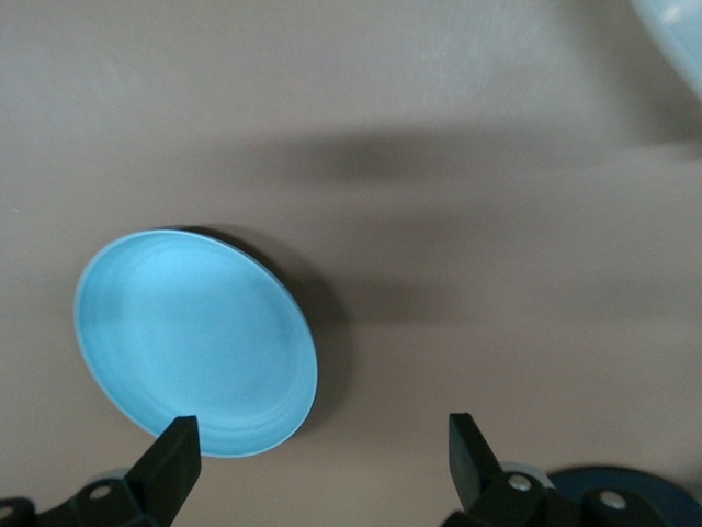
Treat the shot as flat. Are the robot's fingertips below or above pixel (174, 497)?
In the shot, the robot's fingertips are above pixel (174, 497).
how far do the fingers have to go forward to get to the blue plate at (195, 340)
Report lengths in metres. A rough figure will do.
0.18 m along the approach axis.
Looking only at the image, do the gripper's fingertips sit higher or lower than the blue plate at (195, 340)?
The gripper's fingertips are lower in the image.
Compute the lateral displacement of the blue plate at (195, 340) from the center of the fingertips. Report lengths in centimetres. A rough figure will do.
It's 12 cm to the left.
